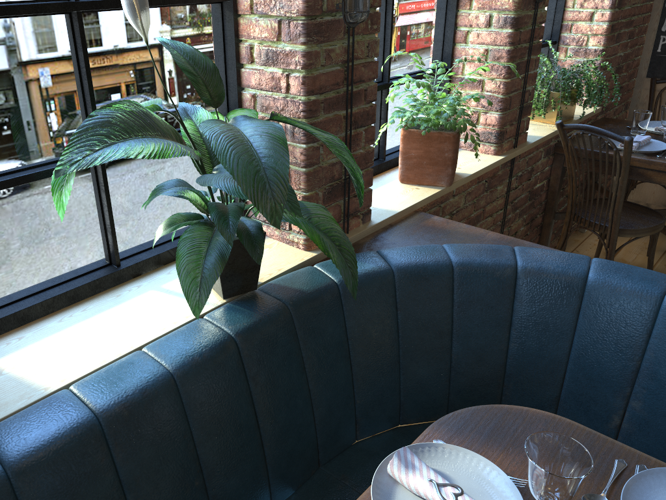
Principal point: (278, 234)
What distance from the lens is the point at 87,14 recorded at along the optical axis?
50.7 inches

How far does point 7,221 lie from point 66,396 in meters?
0.44

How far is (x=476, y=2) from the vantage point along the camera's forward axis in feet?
7.51

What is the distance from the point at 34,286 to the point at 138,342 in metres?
0.32

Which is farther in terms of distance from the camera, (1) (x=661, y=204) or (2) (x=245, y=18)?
(1) (x=661, y=204)

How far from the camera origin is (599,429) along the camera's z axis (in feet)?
4.94

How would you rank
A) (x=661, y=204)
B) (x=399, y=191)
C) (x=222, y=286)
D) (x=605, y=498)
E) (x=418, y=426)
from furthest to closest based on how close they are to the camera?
(x=661, y=204) → (x=399, y=191) → (x=418, y=426) → (x=222, y=286) → (x=605, y=498)

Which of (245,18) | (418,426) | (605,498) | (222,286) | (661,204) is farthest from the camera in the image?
(661,204)

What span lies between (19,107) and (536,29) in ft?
6.75

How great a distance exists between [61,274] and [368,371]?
32.9 inches

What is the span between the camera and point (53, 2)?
1.19 m

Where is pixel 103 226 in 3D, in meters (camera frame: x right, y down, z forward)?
(-0.45, -0.02, 1.47)

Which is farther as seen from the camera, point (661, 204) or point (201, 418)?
point (661, 204)

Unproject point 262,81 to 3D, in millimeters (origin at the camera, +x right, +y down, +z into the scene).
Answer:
(-45, -415, 1551)

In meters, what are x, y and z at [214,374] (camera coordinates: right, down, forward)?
(-0.14, 0.30, 1.22)

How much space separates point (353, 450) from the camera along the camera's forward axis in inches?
61.7

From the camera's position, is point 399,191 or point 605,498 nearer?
point 605,498

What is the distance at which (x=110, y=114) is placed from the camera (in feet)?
3.45

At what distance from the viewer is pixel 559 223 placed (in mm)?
3357

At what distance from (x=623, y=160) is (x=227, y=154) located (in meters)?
2.07

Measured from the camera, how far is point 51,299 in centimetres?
137

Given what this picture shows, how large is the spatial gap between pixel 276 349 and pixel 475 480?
50 cm

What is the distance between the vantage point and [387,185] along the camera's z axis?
214cm
